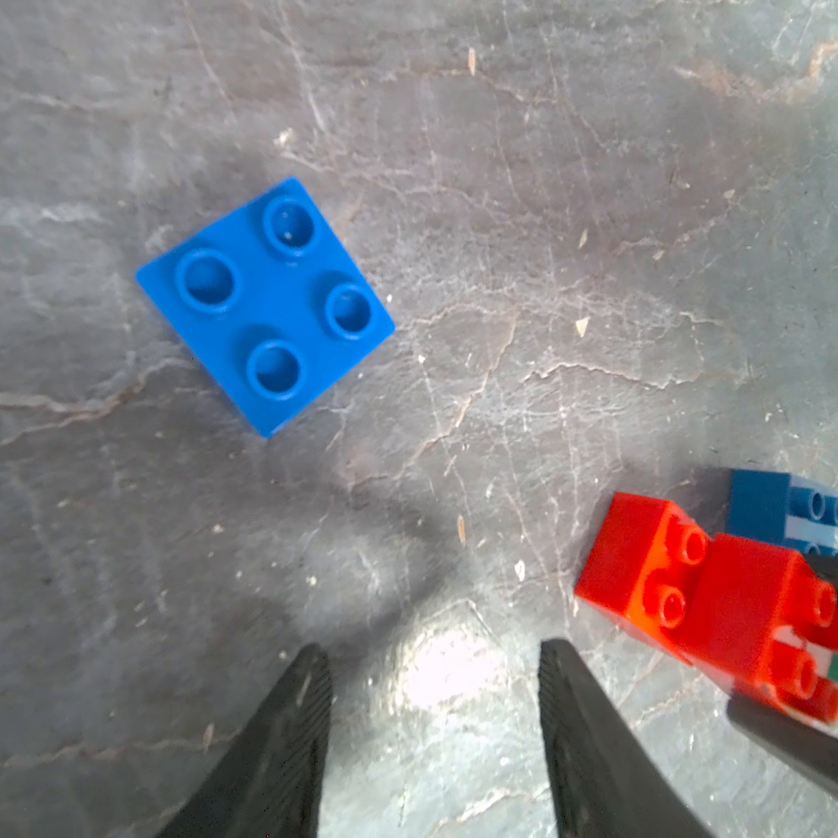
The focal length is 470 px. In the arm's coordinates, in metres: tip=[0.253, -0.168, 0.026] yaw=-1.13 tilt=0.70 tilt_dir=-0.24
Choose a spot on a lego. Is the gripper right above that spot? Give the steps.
Lego: pixel (260, 289)
Where the gripper would land: (397, 642)
Gap right in the image ≈ -0.034 m
Gap up in the image ≈ 0.069 m
Image right, in the arm's axes = (cos(yaw), sin(yaw)) = (cos(-1.13), sin(-1.13)) = (0.427, -0.904)
Image up, in the arm's axes = (-sin(yaw), cos(yaw)) = (0.904, 0.427)
Move = gap right * image right + gap up * image up = -0.034 * (0.427, -0.904) + 0.069 * (0.904, 0.427) = (0.048, 0.060) m
Goal = tip + move = (0.253, -0.168) + (0.048, 0.060) = (0.301, -0.108) m
Length of the move = sqrt(0.048^2 + 0.060^2) = 0.077 m
Lined up (within 0.02 m)? 0.077 >= 0.02, so no
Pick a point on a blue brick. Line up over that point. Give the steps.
Blue brick: pixel (786, 510)
Where the gripper would land: (397, 642)
Gap right in the image ≈ 0.131 m
Gap up in the image ≈ 0.021 m
Image right, in the arm's axes = (cos(yaw), sin(yaw)) = (cos(-1.13), sin(-1.13)) = (0.427, -0.904)
Image up, in the arm's axes = (-sin(yaw), cos(yaw)) = (0.904, 0.427)
Move = gap right * image right + gap up * image up = 0.131 * (0.427, -0.904) + 0.021 * (0.904, 0.427) = (0.075, -0.109) m
Goal = tip + move = (0.253, -0.168) + (0.075, -0.109) = (0.328, -0.277) m
Length of the move = sqrt(0.075^2 + (-0.109)^2) = 0.132 m
Already lined up (within 0.02 m)? 0.132 >= 0.02, so no
